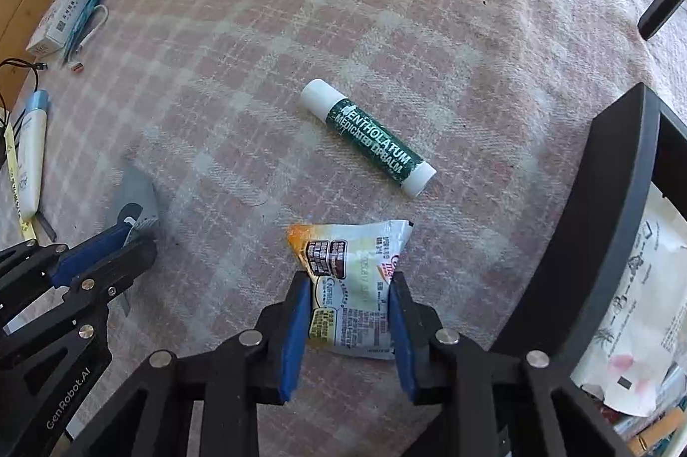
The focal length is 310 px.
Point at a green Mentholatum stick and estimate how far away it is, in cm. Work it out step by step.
Pixel: (321, 98)
Endpoints: (356, 146), (378, 121)
Apparent size = sqrt((378 - 356)^2 + (146 - 121)^2) = 33 px
Actual size: about 1.4 cm
Distance = focal length * actual size / apparent size = 310 * 1.4 / 33 = 13.2 cm
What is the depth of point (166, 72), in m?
0.166
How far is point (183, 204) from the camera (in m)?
0.150
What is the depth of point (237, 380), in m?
0.060
